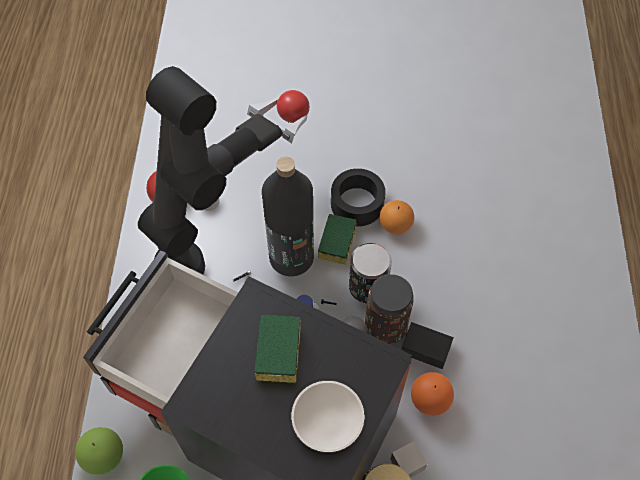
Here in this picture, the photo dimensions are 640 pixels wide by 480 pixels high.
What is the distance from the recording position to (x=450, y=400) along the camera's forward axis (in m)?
1.330

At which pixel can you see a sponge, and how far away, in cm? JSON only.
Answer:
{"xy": [278, 348], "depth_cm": 111.0}

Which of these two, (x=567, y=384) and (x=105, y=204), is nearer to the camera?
(x=567, y=384)

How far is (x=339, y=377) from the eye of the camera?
112.5cm

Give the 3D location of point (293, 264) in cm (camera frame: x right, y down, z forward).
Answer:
(-5.0, 4.6, 146.4)

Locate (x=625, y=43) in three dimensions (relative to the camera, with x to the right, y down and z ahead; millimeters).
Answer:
(1048, -674, 2676)

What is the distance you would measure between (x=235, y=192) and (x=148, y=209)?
10.86 inches

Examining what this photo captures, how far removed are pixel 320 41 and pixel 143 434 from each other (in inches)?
38.20

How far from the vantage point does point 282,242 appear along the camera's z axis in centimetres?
139.4

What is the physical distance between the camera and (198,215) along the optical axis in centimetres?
157.5

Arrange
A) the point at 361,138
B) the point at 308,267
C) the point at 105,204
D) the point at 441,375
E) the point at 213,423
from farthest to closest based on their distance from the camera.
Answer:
the point at 105,204 → the point at 361,138 → the point at 308,267 → the point at 441,375 → the point at 213,423

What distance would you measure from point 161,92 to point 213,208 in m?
0.458

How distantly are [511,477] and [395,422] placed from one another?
213mm

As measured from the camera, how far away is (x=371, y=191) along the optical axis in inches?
62.73

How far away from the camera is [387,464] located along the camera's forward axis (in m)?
1.219

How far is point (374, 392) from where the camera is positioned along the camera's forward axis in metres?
1.113

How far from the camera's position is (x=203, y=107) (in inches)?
45.66

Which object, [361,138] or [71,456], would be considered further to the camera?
[71,456]

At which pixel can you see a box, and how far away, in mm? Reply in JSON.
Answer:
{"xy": [427, 345], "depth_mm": 1401}
